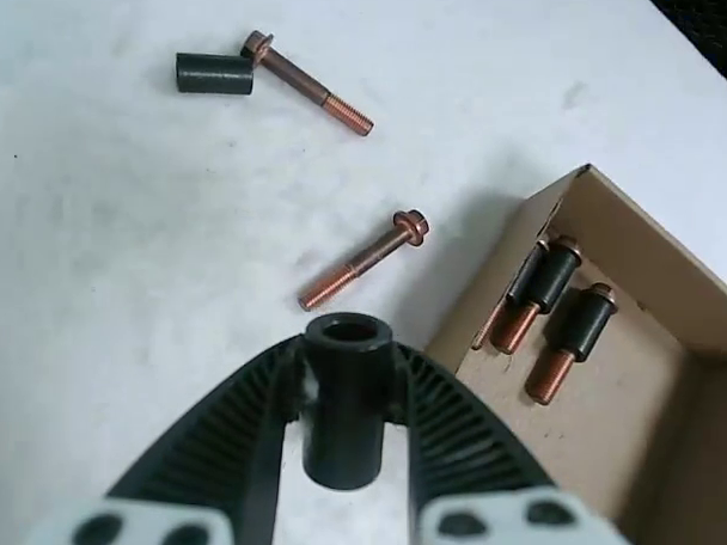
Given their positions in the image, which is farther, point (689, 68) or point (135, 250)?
point (689, 68)

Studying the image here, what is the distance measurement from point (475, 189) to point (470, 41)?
0.093 meters

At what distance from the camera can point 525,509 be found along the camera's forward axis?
7.5 cm

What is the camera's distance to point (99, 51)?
0.821ft

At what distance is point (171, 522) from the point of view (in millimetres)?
72

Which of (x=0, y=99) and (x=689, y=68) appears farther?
(x=689, y=68)

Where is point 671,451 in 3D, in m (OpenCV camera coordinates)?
(0.166, 0.096, 0.290)

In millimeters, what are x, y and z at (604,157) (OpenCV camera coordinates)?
(146, -70, 325)

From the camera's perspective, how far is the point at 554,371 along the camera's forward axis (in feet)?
0.898

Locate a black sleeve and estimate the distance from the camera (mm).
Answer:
(348, 418), 114 mm

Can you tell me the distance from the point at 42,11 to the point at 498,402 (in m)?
0.282

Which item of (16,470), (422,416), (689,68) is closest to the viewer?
(422,416)

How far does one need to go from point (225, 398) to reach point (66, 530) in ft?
0.123

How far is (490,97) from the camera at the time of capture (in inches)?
12.23

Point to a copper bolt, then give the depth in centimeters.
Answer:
(361,261), 25.6 centimeters

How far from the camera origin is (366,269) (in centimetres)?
25.8

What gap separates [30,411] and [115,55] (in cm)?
16.0

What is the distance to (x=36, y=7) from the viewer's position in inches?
9.71

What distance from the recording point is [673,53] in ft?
1.194

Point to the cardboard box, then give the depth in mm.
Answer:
[658, 270], 282 mm
